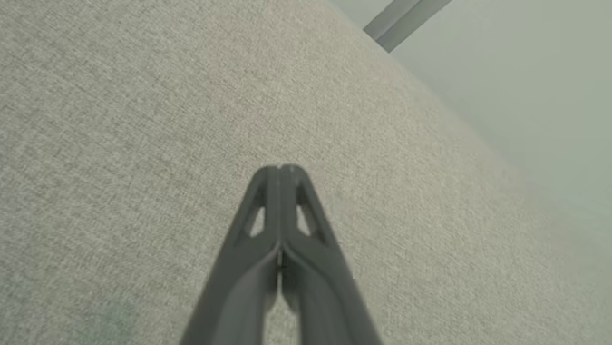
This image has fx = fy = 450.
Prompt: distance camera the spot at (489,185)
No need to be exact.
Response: Approximately 0.39m

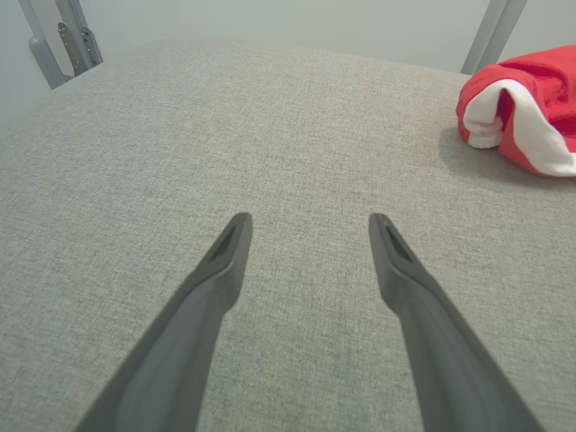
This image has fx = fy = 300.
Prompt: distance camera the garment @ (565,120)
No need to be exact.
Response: Approximately 0.19m

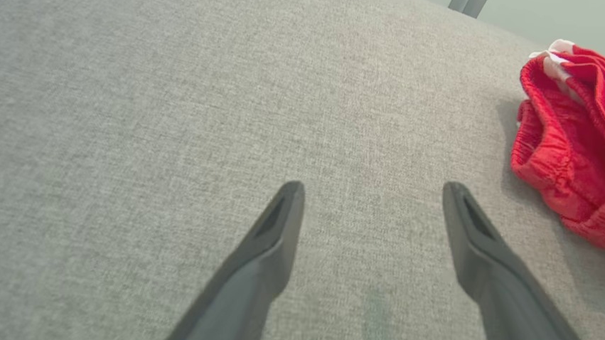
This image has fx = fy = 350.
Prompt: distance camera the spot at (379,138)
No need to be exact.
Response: Approximately 0.18m

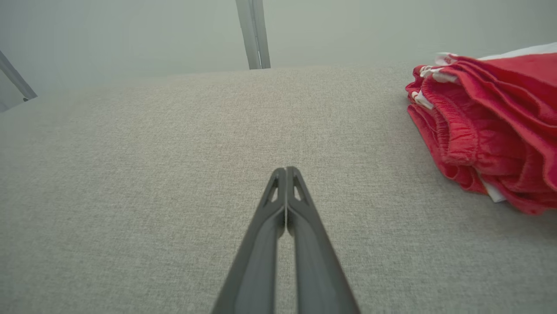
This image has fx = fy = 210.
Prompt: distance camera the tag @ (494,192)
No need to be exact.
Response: Approximately 0.15m

